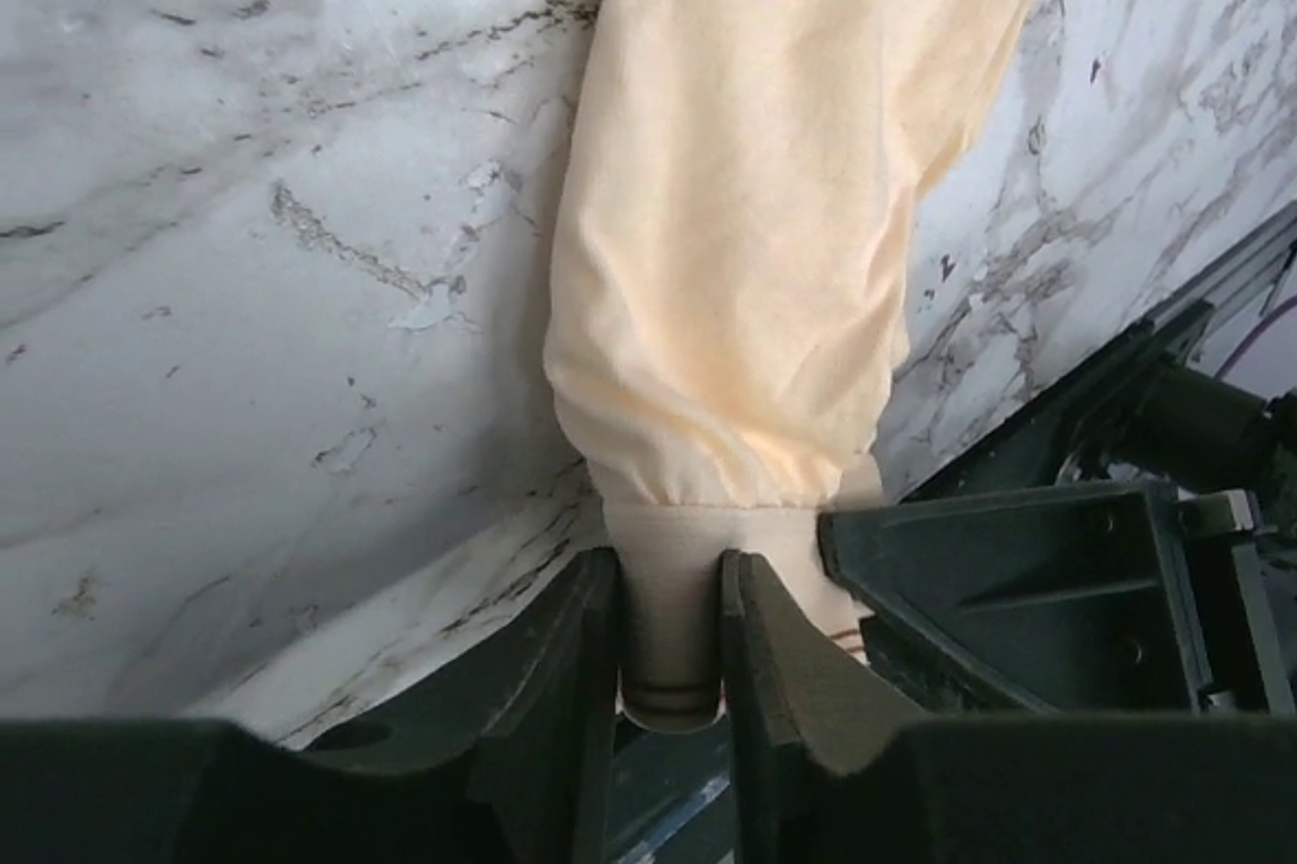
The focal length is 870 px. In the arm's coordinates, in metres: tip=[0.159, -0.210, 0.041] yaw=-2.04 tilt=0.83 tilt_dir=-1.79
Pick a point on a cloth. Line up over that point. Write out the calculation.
Cloth: at (788, 75)
Spot straight below the gripper: (671, 570)
Offset right in the picture ≈ 0.044 m
Offset up in the picture ≈ 0.070 m
Picture right, in the arm's axes = (cos(yaw), sin(yaw)) = (cos(-2.04), sin(-2.04)) = (-0.452, -0.892)
Picture up, in the arm's axes = (-sin(yaw), cos(yaw)) = (0.892, -0.452)
Move = offset right · picture right + offset up · picture up = 0.044 · (-0.452, -0.892) + 0.070 · (0.892, -0.452) = (0.043, -0.071) m
Target = tip + move = (0.159, -0.210) + (0.043, -0.071) = (0.202, -0.281) m
Distance to move = √(0.043² + (-0.071)²) = 0.083 m
Lined up already (within 0.02 m)? 0.083 ≥ 0.02, so no
